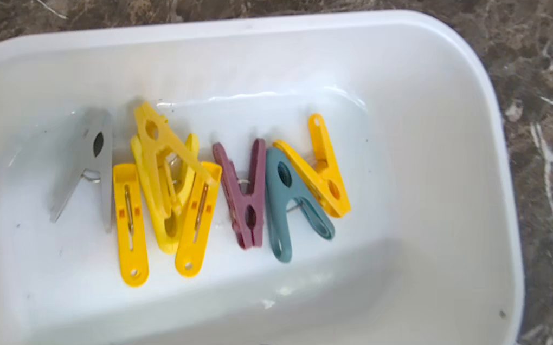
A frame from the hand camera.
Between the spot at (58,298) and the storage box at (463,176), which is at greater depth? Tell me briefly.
The storage box at (463,176) is further.
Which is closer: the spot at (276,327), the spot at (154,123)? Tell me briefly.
I'd say the spot at (154,123).
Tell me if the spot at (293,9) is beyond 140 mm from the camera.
Yes
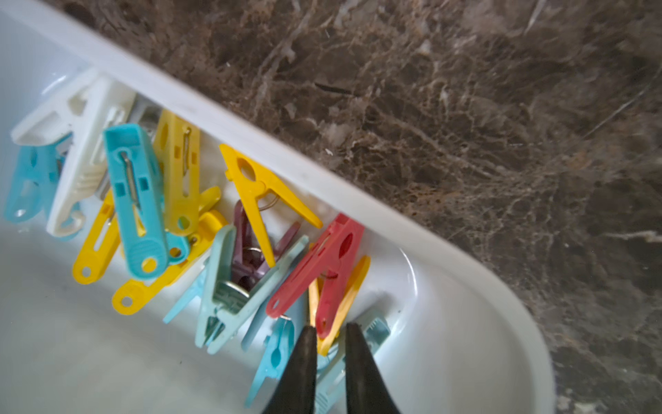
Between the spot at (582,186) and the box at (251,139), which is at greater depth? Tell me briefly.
The spot at (582,186) is further.
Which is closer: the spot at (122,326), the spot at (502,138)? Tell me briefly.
I'd say the spot at (502,138).
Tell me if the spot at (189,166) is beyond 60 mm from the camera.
Yes
